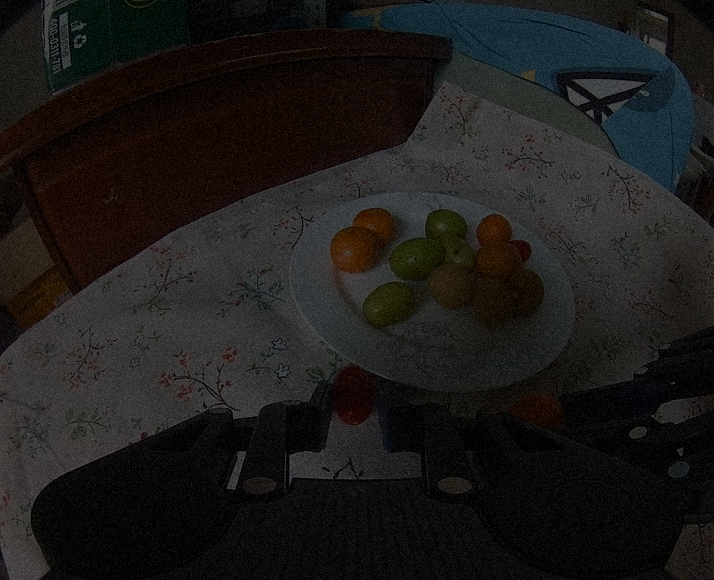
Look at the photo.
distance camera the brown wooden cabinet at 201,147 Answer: 0.24 metres.
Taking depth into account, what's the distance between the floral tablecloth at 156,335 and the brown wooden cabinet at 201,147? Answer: 0.16 metres.
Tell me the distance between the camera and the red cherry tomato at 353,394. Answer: 0.15 metres.
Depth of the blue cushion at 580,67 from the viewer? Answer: 0.21 metres.
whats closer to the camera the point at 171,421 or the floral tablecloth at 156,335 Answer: The point at 171,421.
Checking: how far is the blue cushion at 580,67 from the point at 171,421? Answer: 0.45 metres.
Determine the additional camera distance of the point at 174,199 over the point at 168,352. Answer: 0.06 metres.
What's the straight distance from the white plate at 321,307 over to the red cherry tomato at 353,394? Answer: 0.07 metres.
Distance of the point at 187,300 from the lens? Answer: 0.22 metres.
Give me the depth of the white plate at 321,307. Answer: 0.20 metres.
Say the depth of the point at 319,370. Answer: 0.18 metres.
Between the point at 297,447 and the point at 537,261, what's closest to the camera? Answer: The point at 297,447.
